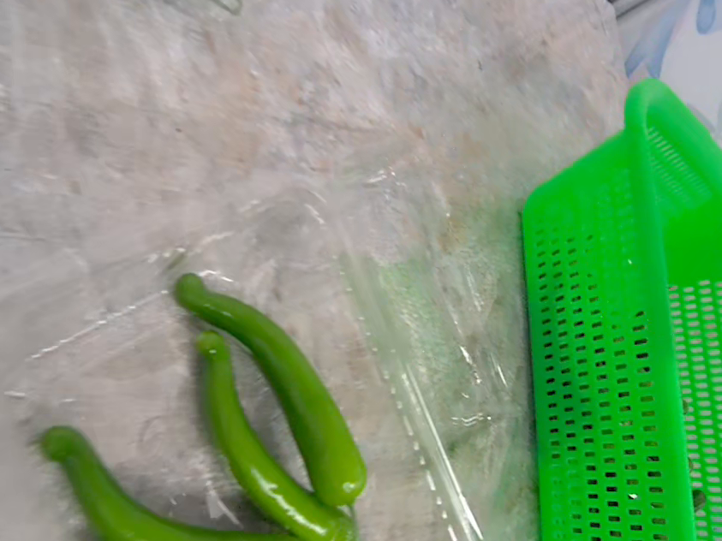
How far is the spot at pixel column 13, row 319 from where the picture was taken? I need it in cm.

Its depth is about 17.4 cm.

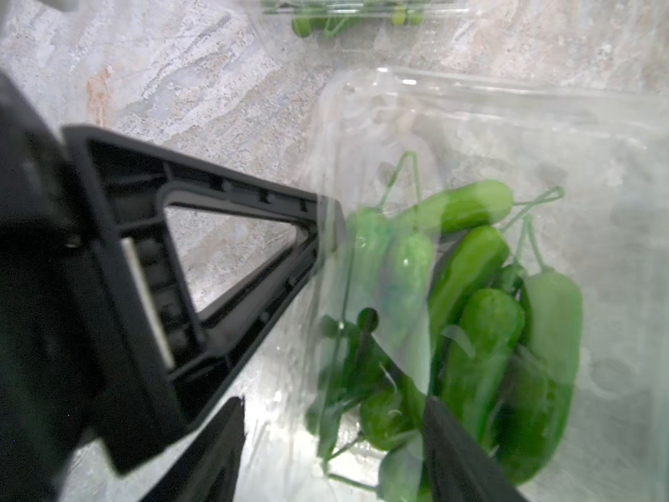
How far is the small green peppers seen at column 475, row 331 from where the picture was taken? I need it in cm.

Its depth is about 11.5 cm.

